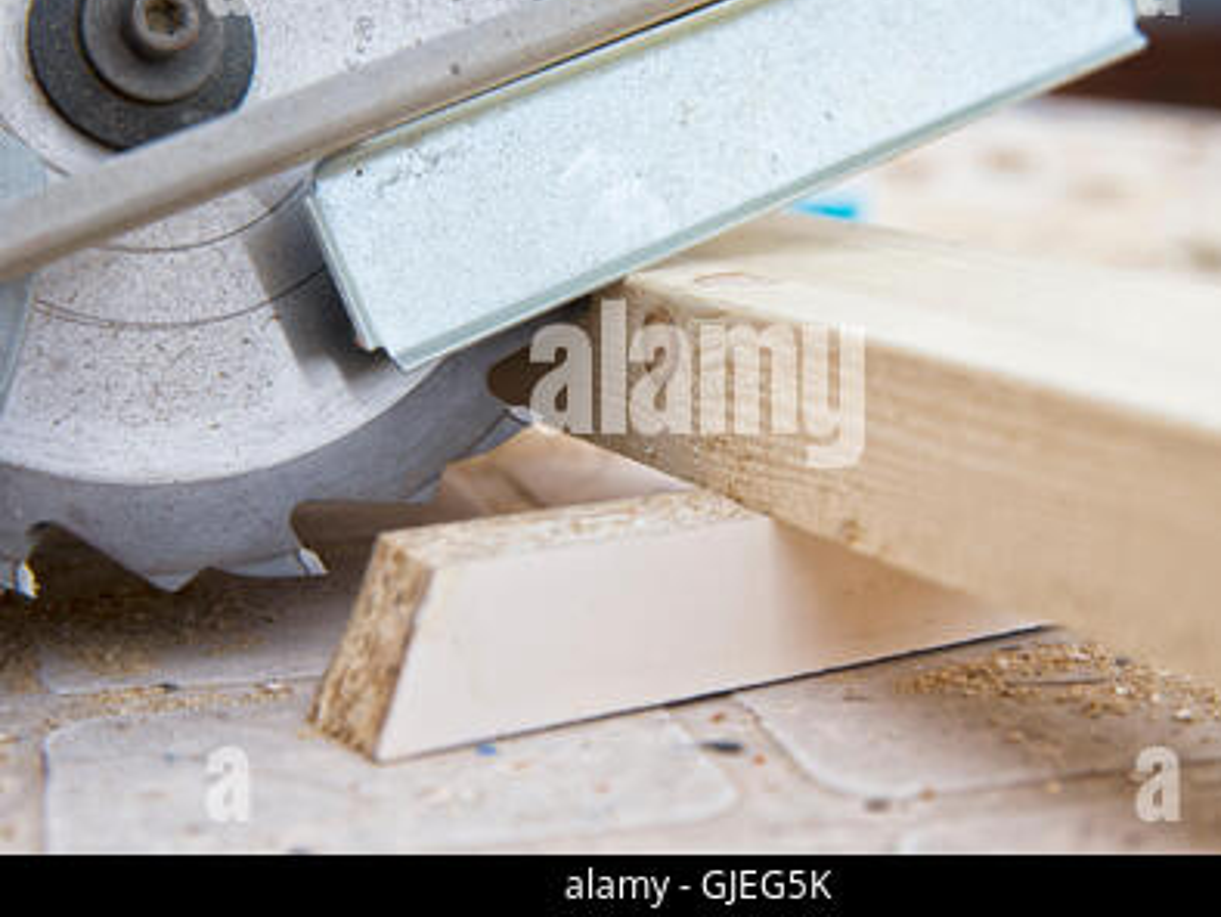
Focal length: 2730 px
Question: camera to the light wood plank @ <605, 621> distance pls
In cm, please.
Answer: The depth is 42.1 cm.

